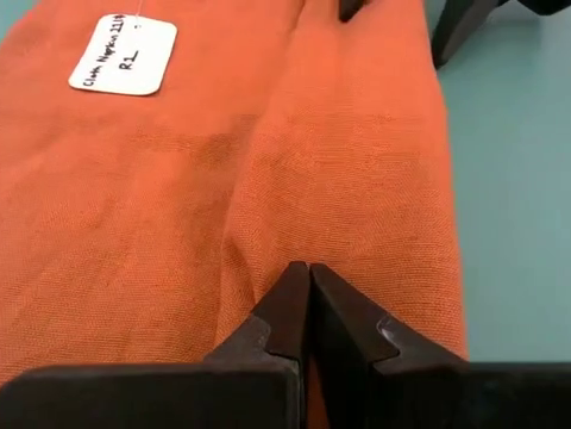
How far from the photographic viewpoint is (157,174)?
133 mm

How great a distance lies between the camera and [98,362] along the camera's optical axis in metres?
0.108

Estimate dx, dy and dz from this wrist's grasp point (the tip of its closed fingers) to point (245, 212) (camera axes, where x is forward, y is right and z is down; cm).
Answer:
(0.8, -1.9, -2.1)

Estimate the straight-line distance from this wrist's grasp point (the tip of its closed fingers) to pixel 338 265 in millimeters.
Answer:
10

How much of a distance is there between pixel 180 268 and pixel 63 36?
4.85 inches

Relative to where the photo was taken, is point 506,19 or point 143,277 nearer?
point 143,277

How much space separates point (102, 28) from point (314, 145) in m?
0.113

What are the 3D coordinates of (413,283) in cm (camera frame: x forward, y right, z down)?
(10.7, 3.5, 1.9)

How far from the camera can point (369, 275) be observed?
0.110 metres

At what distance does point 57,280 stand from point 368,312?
0.095 meters

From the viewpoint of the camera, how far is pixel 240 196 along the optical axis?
0.120 m

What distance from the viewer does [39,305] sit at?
113 millimetres

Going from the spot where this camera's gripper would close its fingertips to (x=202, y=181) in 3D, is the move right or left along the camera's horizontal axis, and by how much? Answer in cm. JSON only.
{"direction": "left", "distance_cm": 3.5}

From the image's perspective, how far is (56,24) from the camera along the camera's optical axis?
166mm

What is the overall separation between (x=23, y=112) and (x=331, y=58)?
0.121 metres

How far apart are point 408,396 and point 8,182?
0.143m

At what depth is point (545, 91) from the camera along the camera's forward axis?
15.4 cm

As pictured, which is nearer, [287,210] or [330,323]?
[330,323]

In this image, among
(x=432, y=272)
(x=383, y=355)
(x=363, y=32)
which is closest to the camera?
(x=383, y=355)

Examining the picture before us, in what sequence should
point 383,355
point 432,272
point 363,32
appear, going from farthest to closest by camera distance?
point 363,32 > point 432,272 > point 383,355

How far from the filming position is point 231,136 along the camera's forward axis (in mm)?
139

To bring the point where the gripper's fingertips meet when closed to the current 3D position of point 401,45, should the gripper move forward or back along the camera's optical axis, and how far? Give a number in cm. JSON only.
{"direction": "forward", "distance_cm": 3.7}

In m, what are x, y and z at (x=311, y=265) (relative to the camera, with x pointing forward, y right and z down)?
(0.107, 0.007, 0.014)

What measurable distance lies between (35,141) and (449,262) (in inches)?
5.81

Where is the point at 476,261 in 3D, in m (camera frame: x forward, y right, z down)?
(0.126, 0.062, 0.015)

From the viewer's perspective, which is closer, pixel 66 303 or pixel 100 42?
pixel 66 303

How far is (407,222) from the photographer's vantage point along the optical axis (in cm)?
11.4
